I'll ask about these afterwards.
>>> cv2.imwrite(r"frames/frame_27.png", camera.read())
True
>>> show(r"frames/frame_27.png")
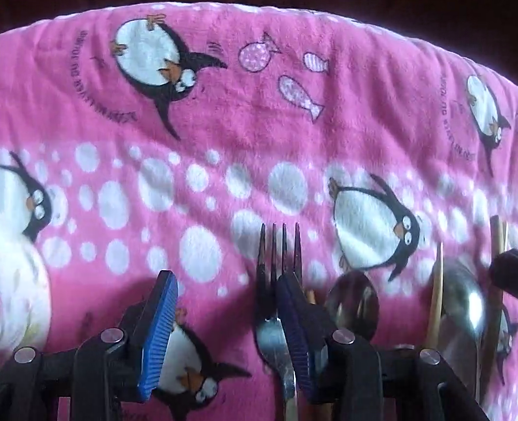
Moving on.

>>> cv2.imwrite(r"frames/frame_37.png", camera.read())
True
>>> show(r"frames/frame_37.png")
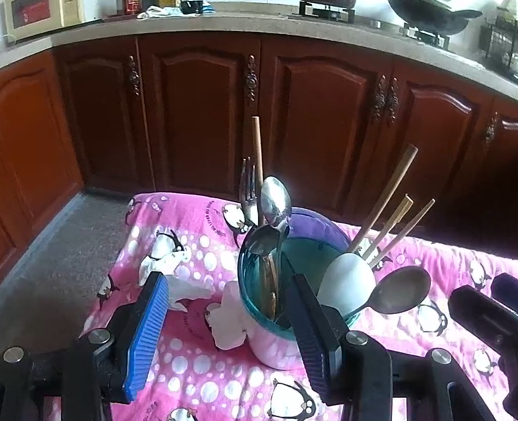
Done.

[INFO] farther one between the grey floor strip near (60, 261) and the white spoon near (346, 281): The grey floor strip
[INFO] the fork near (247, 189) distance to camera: 0.253 m
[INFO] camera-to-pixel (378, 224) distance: 1.136 m
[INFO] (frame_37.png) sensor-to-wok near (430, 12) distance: 0.732 m
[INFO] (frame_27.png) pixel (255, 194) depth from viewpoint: 0.138 m
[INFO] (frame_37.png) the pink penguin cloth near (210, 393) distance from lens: 0.269 m
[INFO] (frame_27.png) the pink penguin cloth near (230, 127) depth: 0.131 m
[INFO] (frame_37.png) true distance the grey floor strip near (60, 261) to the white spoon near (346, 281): 1.149 m
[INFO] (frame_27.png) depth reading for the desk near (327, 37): 0.125 m
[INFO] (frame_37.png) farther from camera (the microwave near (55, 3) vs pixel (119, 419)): The microwave near (55, 3)
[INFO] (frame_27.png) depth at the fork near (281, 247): 0.136 m
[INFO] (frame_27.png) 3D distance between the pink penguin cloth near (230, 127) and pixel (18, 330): 0.126 m
